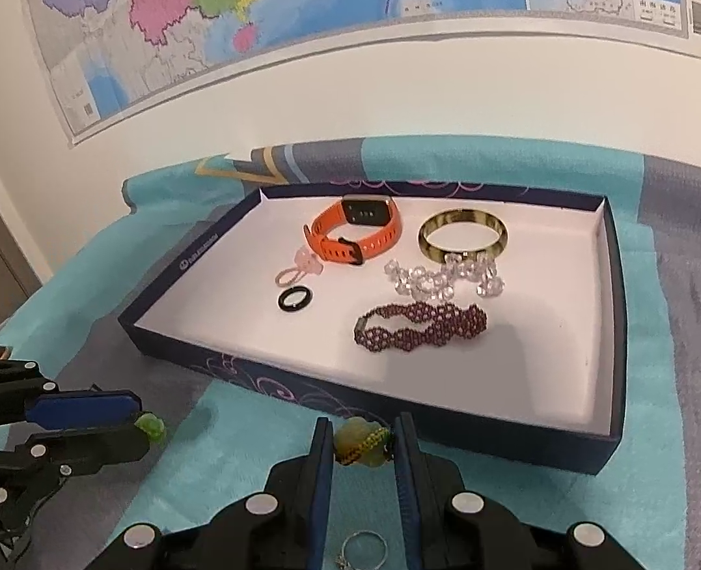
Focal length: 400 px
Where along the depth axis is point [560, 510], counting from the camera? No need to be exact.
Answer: About 12 cm.
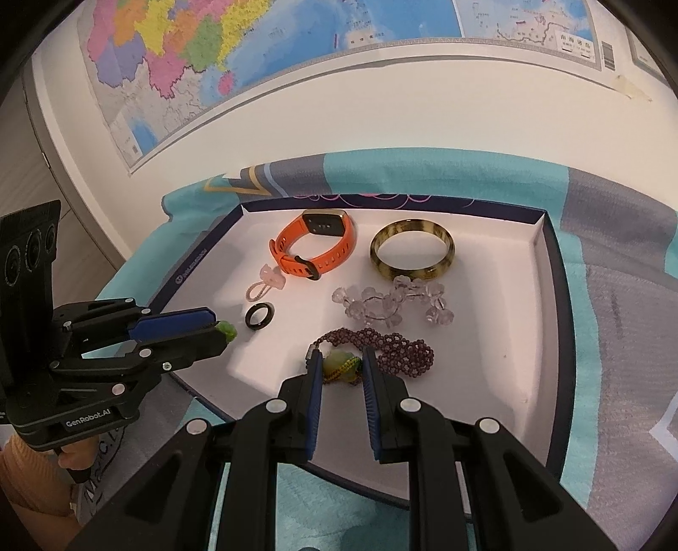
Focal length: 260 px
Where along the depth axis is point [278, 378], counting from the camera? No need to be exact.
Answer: About 15 cm.
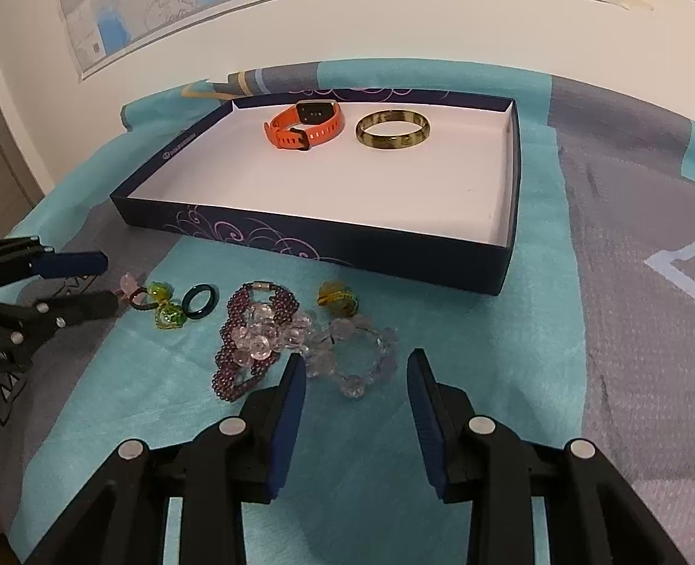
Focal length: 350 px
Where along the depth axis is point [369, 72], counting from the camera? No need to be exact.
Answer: About 32 cm.
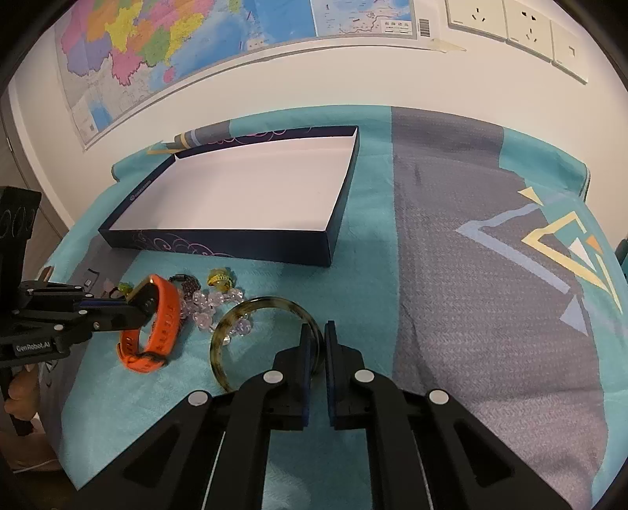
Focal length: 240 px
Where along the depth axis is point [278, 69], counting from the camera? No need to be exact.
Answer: About 26 cm.
